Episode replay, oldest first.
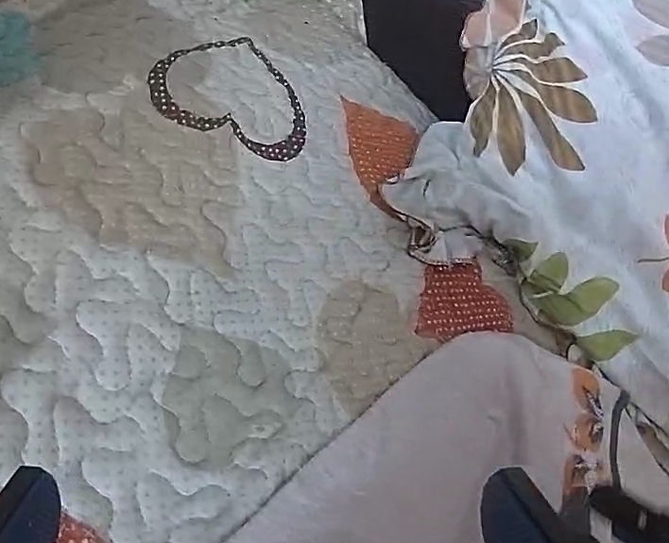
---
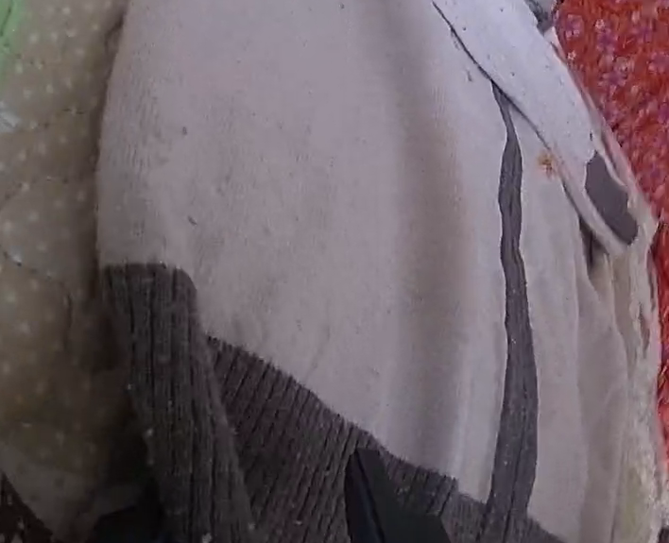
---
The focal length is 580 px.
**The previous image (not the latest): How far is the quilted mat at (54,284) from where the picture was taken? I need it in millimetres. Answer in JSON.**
{"result_mm": 219}

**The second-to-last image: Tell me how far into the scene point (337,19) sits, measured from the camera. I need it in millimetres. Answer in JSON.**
{"result_mm": 509}

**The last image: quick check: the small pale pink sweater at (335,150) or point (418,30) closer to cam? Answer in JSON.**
{"result": "small pale pink sweater at (335,150)"}

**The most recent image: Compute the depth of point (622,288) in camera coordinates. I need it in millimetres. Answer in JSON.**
{"result_mm": 535}

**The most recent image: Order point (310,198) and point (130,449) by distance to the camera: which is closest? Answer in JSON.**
{"result": "point (130,449)"}

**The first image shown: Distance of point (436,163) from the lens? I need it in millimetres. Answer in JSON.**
{"result_mm": 421}

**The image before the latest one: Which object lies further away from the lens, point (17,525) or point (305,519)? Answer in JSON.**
{"result": "point (305,519)"}

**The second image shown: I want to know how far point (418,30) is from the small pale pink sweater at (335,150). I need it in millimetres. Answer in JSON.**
{"result_mm": 120}

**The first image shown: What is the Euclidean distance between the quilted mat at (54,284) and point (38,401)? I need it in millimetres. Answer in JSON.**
{"result_mm": 51}

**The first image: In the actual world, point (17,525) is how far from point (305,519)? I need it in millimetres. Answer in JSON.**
{"result_mm": 173}

